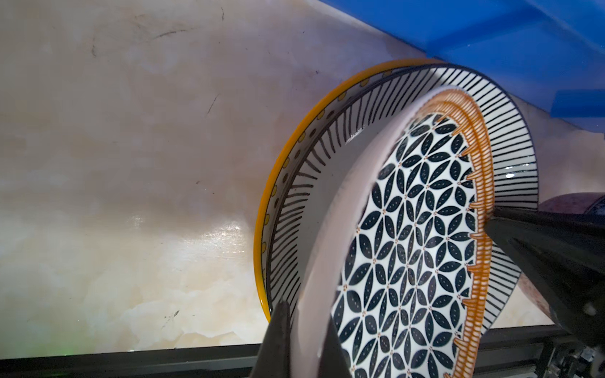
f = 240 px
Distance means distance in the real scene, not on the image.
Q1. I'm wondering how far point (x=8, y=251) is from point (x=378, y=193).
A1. 205 mm.

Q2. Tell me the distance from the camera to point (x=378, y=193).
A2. 144 mm.

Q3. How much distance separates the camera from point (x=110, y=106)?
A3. 126 mm.

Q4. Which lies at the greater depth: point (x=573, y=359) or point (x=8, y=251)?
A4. Point (x=573, y=359).

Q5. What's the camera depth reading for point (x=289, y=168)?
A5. 118 mm.

